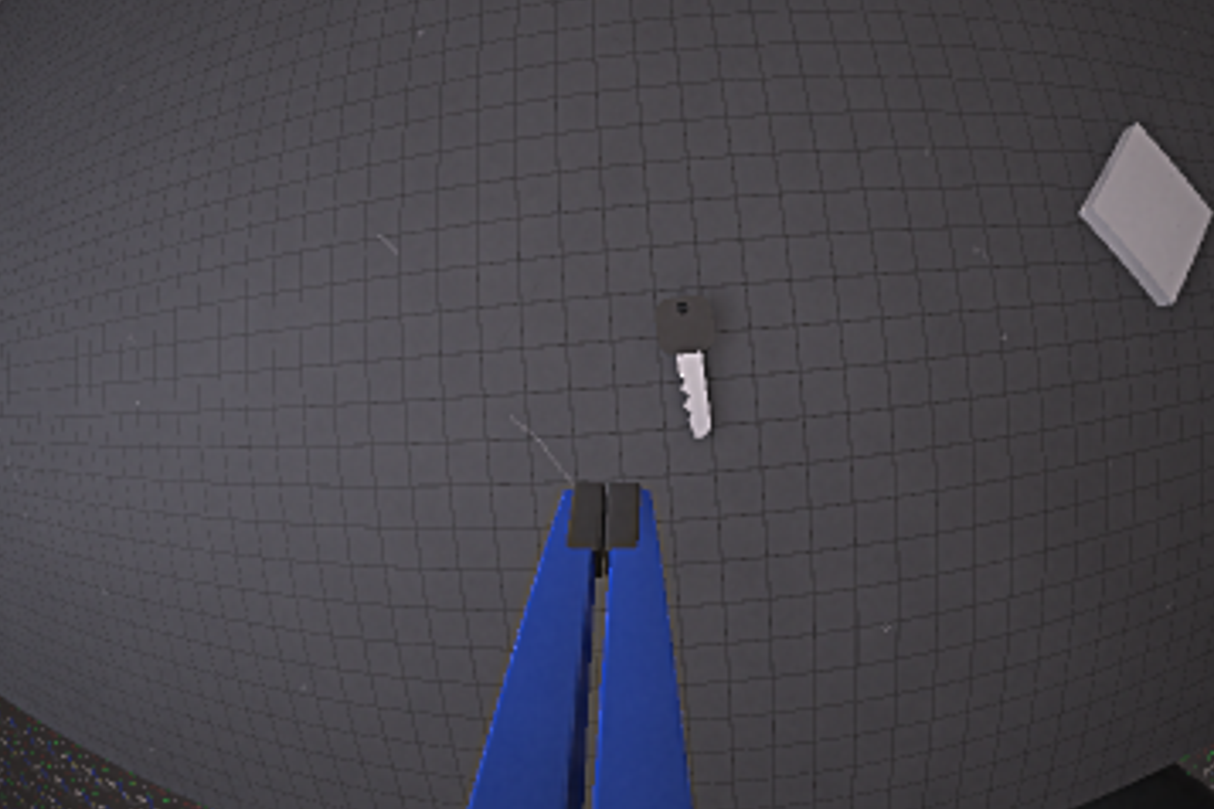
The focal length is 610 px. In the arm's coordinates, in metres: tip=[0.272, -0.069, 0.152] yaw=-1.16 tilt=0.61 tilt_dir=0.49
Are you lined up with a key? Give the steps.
Key: at (688, 351)
Spot straight below the gripper: (640, 456)
Error right in the picture ≈ 0.016 m
Error up in the picture ≈ 0.035 m
Picture right, in the arm's axes = (cos(yaw), sin(yaw)) = (cos(-1.16), sin(-1.16)) = (0.399, -0.917)
Picture up, in the arm's axes = (-sin(yaw), cos(yaw)) = (0.917, 0.399)
Move = error right * picture right + error up * picture up = 0.016 * (0.399, -0.917) + 0.035 * (0.917, 0.399) = (0.038, -0.001) m
Goal = tip + move = (0.272, -0.069) + (0.038, -0.001) = (0.310, -0.070) m
Length of the move = sqrt(0.038^2 + (-0.001)^2) = 0.038 m
Lined up (within 0.02 m)? 0.038 >= 0.02, so no
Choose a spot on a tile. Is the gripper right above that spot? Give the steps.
Tile: at (1147, 215)
Spot straight below the gripper: (640, 456)
Error right in the picture ≈ 0.208 m
Error up in the picture ≈ 0.086 m
Picture right, in the arm's axes = (cos(yaw), sin(yaw)) = (cos(-1.16), sin(-1.16)) = (0.399, -0.917)
Picture up, in the arm's axes = (-sin(yaw), cos(yaw)) = (0.917, 0.399)
Move = error right * picture right + error up * picture up = 0.208 * (0.399, -0.917) + 0.086 * (0.917, 0.399) = (0.162, -0.156) m
Goal = tip + move = (0.272, -0.069) + (0.162, -0.156) = (0.434, -0.225) m
Length of the move = sqrt(0.162^2 + (-0.156)^2) = 0.225 m
Lined up (within 0.02 m)? 0.225 >= 0.02, so no
